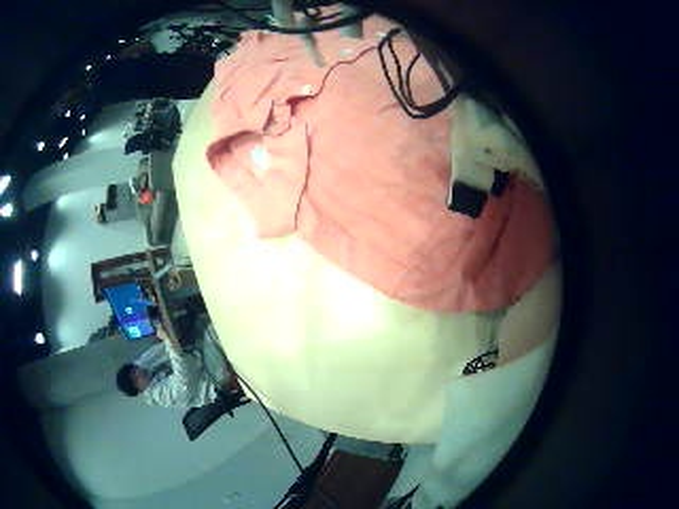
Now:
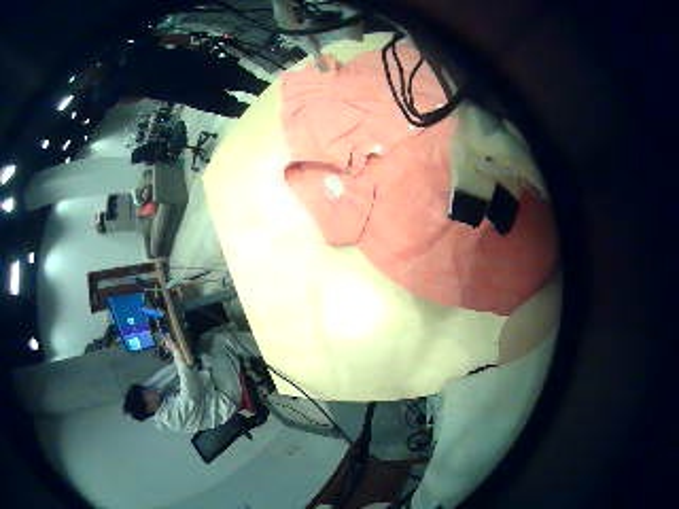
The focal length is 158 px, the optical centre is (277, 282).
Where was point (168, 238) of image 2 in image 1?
[169, 224]
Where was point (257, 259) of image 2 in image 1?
[208, 253]
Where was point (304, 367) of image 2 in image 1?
[260, 377]
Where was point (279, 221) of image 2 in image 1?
[220, 207]
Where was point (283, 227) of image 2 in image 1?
[224, 215]
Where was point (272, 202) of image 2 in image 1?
[215, 185]
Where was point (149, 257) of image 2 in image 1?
[150, 244]
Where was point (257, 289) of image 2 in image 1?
[212, 286]
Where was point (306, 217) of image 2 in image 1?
[243, 199]
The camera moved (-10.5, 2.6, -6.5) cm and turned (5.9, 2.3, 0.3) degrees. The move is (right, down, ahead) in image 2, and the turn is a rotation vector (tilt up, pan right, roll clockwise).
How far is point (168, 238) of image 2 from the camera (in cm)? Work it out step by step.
Same point in image 1: (169, 224)
Lens distortion: too large to triangulate
Depth ≈ 307.8 cm
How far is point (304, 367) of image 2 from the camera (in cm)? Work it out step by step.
Same point in image 1: (260, 377)
Lens distortion: too large to triangulate
Depth ≈ 33.0 cm
